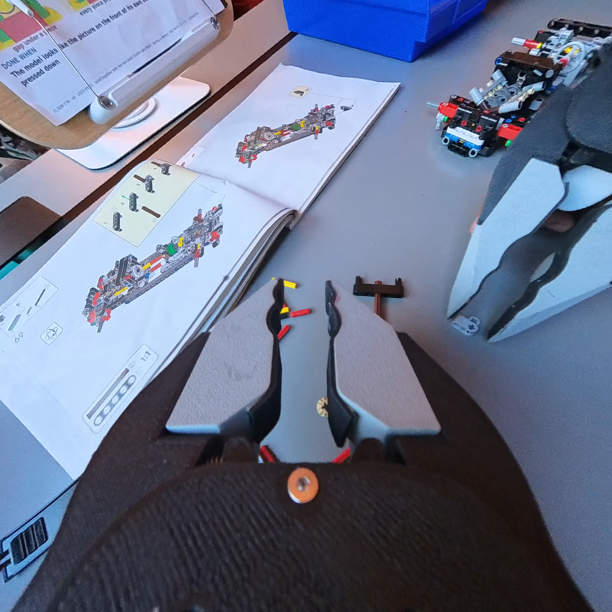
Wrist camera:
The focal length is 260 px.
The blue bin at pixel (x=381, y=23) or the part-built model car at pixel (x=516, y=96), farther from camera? the blue bin
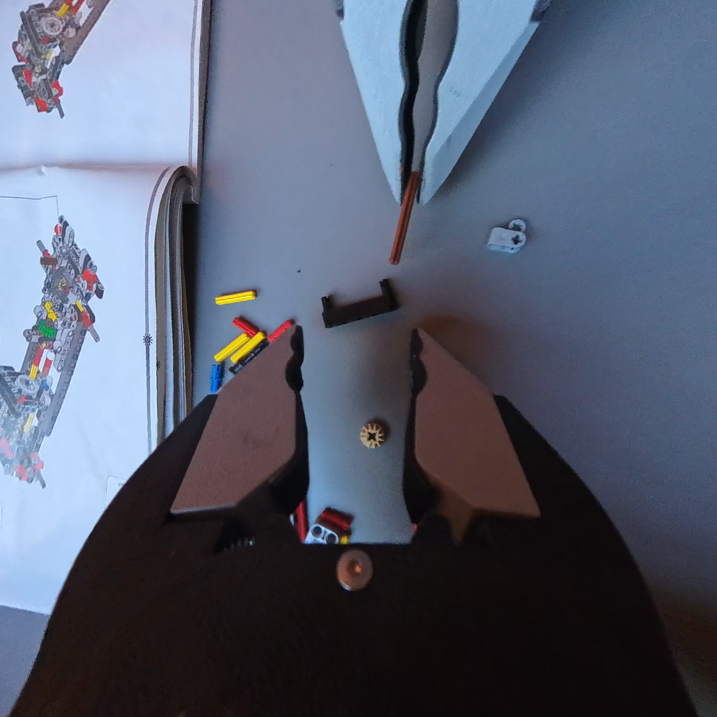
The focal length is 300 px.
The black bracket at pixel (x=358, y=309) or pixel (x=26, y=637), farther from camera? pixel (x=26, y=637)
